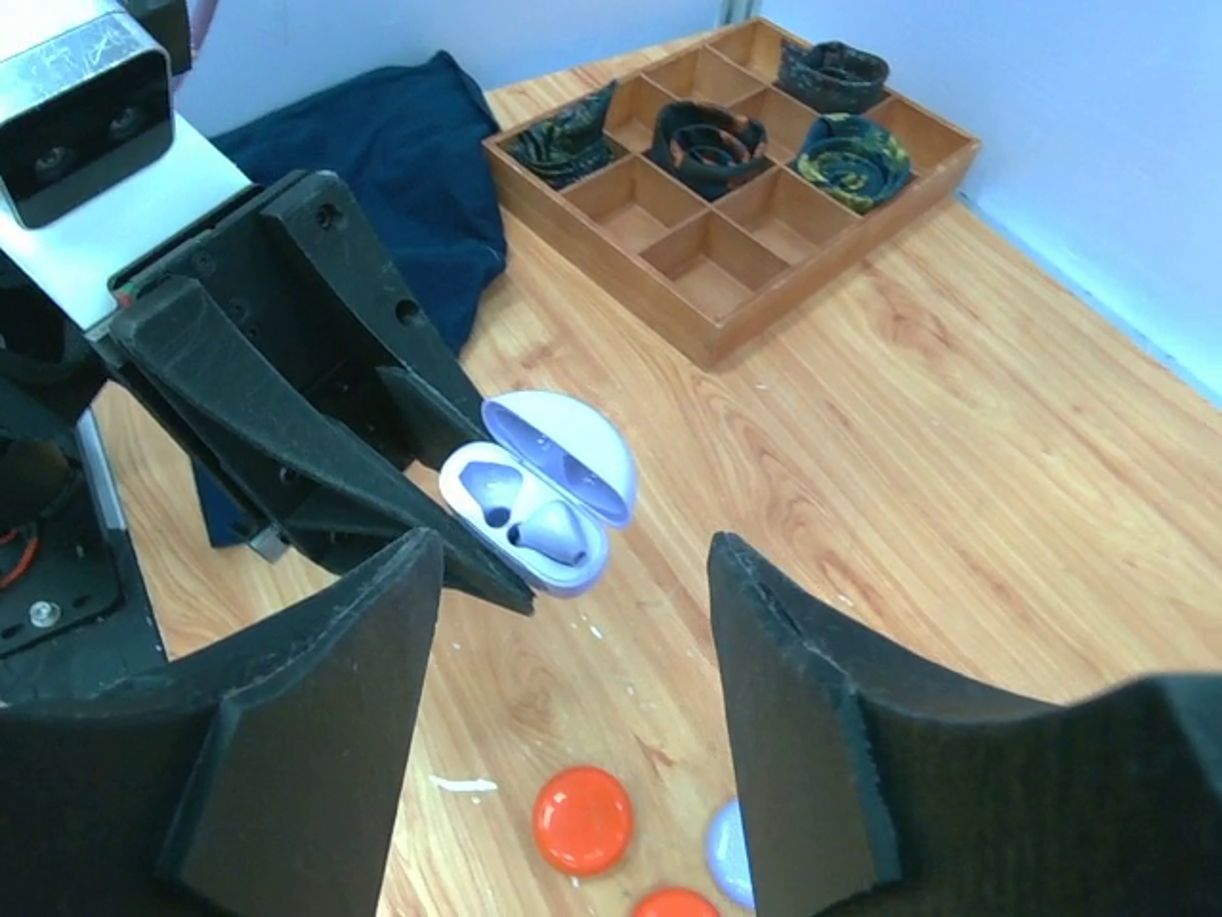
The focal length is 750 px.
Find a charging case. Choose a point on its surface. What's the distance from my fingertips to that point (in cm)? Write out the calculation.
Where the fingertips would meet: at (573, 551), depth ≈ 14.9 cm
Charging case: at (558, 453), depth ≈ 18.5 cm
Ahead = object depth - fingertip depth = 18.5 - 14.9 = 3.6 cm
Right of the fingertips ≈ -0.5 cm
Down from the fingertips ≈ -2.0 cm
Straight-line distance = √(ahead² + right² + down²) = √(3.6² + (-0.5)² + (-2.0)²) = 4.1 cm
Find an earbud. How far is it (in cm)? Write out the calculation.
Position in the image: (554, 533)
Edges: (543, 554), (563, 503)
Apparent span = √((563 - 543)² + (554 - 503)²) = 55 px
True span ≈ 1.4 cm
Depth = focal length · true span / apparent span = 750 · 1.4 / 55 = 19.1 cm
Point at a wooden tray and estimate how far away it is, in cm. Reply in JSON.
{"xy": [707, 272], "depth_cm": 59.1}
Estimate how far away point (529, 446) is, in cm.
19.0
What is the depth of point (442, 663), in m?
0.411
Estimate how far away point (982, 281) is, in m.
0.612
